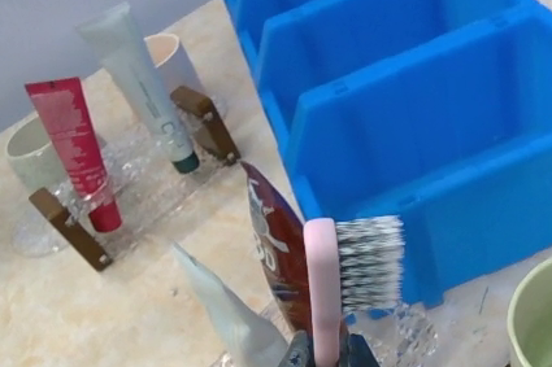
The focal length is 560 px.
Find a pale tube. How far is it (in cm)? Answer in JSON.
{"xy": [111, 35], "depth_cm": 48.3}
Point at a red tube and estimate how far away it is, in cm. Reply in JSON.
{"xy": [57, 100], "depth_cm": 48.0}
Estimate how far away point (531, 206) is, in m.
0.38
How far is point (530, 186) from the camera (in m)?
0.37
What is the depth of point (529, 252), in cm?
42.1
